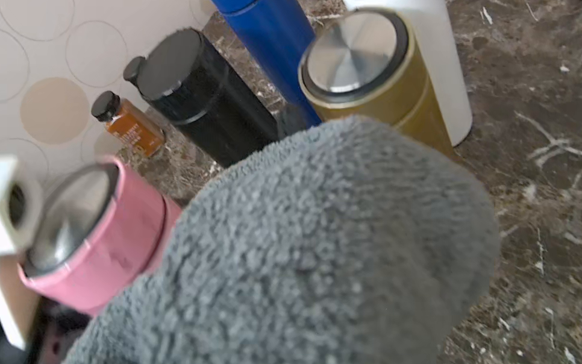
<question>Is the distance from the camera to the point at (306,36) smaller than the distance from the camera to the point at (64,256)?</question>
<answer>No.</answer>
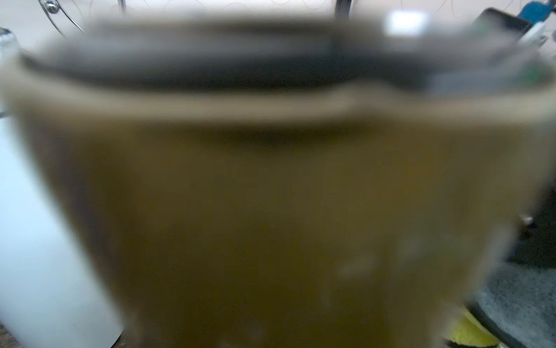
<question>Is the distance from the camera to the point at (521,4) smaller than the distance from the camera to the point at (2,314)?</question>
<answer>No.</answer>
